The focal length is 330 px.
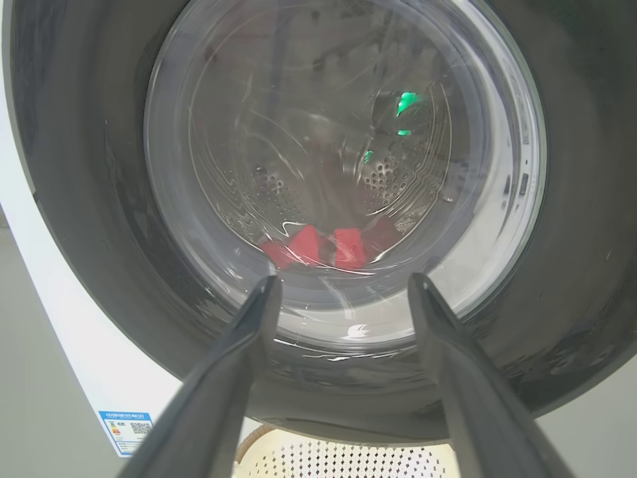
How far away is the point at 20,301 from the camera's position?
73.2 centimetres

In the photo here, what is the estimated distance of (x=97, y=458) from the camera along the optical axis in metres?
0.473

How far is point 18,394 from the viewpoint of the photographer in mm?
545

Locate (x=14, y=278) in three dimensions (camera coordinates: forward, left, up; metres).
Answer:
(0.799, 0.728, -0.095)

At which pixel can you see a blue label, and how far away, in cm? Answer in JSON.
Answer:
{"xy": [128, 428], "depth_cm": 45.1}

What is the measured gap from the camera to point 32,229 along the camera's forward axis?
31.2cm

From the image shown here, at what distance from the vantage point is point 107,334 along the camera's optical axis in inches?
14.58

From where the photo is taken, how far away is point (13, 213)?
12.03 inches

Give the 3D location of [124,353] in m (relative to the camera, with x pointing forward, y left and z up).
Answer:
(0.384, 0.225, -0.134)

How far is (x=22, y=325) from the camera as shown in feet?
2.213

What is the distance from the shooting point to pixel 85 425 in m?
0.511

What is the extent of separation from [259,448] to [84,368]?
23.0 centimetres

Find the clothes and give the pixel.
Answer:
(348, 246)
